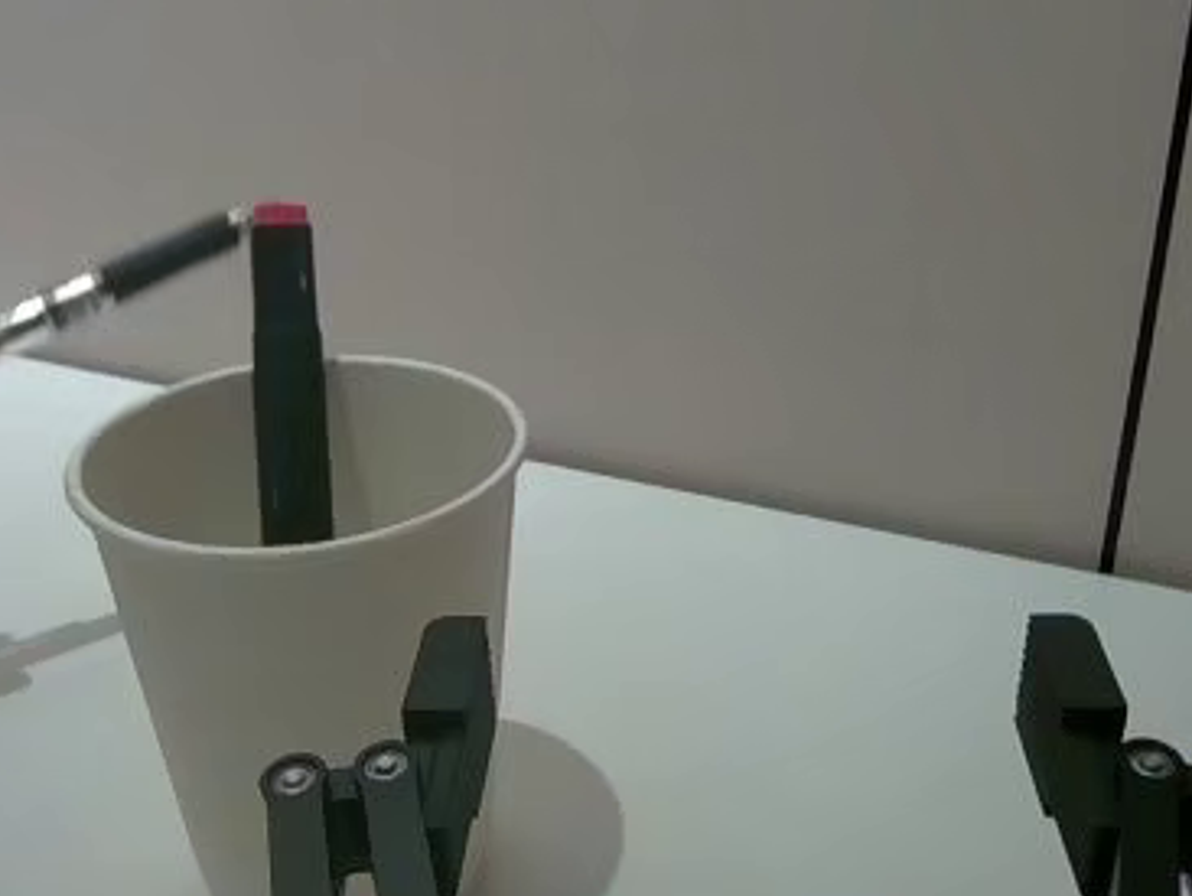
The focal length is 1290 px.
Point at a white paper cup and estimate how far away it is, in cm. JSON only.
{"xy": [268, 653], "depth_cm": 22.4}
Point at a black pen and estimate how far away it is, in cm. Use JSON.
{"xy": [291, 431], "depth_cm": 27.6}
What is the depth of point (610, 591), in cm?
41.9
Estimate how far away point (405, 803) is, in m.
0.141
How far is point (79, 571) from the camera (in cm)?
42.3
